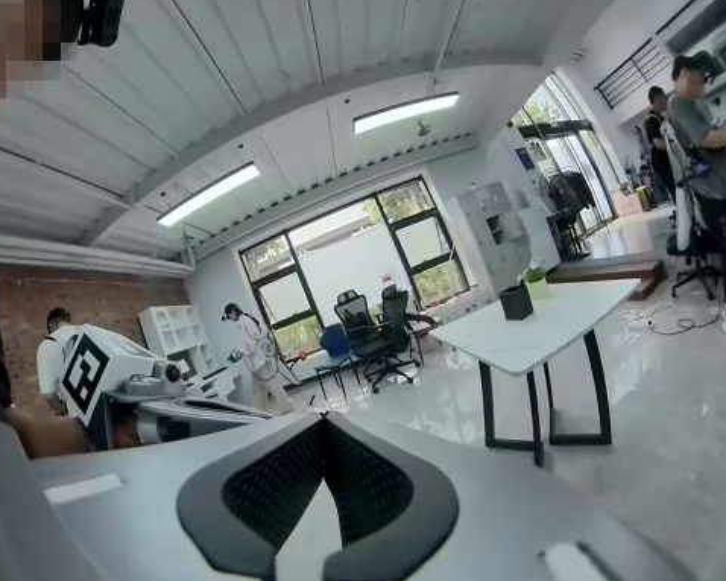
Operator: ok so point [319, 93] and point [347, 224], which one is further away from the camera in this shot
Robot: point [347, 224]
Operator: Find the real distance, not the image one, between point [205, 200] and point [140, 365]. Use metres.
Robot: 2.42m
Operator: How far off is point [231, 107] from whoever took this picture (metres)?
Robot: 1.41m
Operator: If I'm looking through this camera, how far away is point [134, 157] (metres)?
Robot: 1.23m
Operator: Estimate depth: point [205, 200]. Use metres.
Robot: 1.89m
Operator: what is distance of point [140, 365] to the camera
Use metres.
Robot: 0.15m
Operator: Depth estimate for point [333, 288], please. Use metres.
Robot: 3.84m
